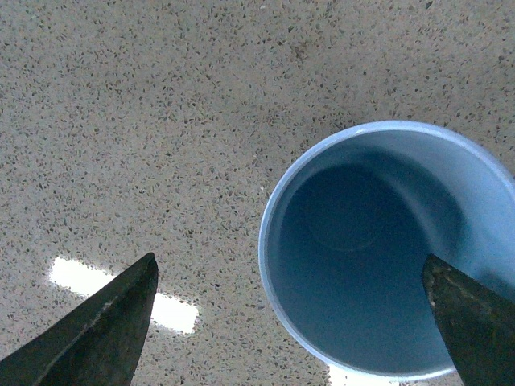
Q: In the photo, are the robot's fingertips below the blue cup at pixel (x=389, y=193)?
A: yes
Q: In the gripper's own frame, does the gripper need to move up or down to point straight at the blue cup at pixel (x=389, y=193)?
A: down
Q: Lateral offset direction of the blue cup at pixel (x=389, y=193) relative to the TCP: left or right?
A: right
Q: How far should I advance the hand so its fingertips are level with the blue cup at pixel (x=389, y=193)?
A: 8.7 centimeters
